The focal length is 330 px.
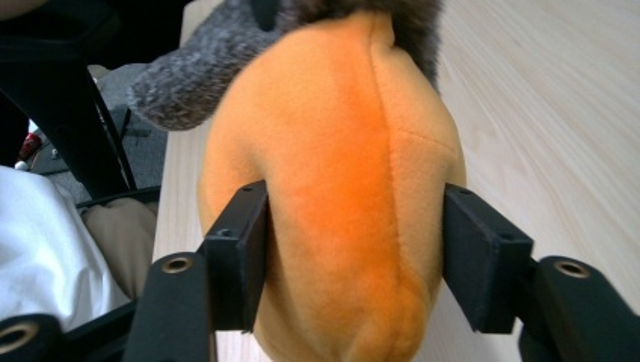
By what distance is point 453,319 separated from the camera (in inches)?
6.89

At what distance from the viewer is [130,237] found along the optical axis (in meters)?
0.30

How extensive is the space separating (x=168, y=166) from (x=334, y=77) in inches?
7.92

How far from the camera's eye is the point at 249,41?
0.396 feet

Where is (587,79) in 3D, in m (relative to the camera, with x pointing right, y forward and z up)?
(0.236, 0.286, 0.090)

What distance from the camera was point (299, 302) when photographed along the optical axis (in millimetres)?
85

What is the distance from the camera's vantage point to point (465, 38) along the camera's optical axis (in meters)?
0.34

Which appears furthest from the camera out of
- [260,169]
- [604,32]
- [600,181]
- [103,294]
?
[604,32]

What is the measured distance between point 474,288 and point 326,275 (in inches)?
1.49

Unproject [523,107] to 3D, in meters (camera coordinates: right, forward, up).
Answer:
(0.169, 0.270, 0.061)

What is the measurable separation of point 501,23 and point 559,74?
9.7 centimetres

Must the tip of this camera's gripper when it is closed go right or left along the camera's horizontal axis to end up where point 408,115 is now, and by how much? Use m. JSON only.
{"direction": "right", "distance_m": 0.018}

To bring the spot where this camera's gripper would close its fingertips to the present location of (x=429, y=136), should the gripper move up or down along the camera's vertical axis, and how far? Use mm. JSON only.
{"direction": "up", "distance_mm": 19}

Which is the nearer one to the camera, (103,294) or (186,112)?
(186,112)

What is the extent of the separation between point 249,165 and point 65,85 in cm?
36.8

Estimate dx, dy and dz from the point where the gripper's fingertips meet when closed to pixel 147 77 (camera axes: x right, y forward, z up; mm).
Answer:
(-80, 22, 49)

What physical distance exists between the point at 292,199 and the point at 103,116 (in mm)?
425

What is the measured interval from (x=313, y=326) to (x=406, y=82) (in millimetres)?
80

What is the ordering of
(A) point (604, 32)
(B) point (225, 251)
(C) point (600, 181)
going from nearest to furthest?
(B) point (225, 251)
(C) point (600, 181)
(A) point (604, 32)

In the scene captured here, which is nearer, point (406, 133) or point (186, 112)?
point (406, 133)

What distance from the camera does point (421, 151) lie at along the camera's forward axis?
0.313 feet

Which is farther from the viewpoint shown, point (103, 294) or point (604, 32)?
point (604, 32)

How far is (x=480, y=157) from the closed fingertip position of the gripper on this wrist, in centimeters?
17.1

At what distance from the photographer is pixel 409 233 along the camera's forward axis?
9.9 cm

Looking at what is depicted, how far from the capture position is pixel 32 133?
1203 millimetres

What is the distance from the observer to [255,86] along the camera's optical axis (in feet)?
0.35

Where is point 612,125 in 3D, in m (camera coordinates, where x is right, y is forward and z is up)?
(0.225, 0.251, 0.042)
